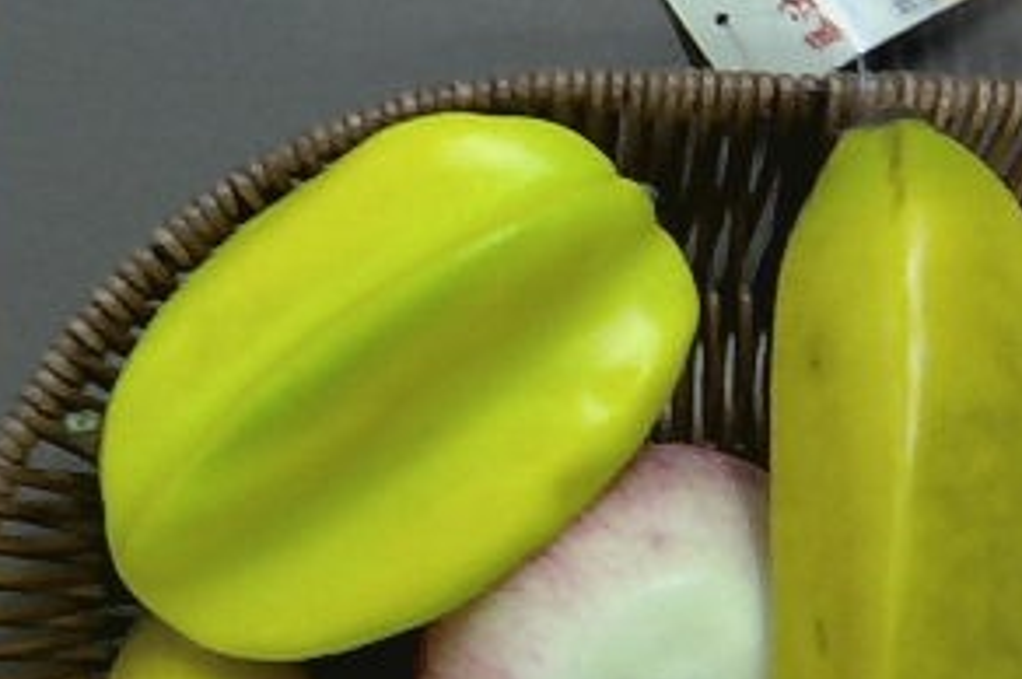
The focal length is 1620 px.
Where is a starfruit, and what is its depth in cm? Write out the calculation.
Pixel: (421, 355)
Edge pixels: (130, 588), (644, 189)
Span in the image = √((644 - 130)² + (588 - 189)²) = 651 px
Actual span ≈ 10.3 cm
Distance from the camera = focal length · actual span / span in the image = 1620 · 10.3 / 651 = 25.6 cm
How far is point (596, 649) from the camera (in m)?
0.24
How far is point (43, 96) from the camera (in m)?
0.32
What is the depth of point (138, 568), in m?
0.26
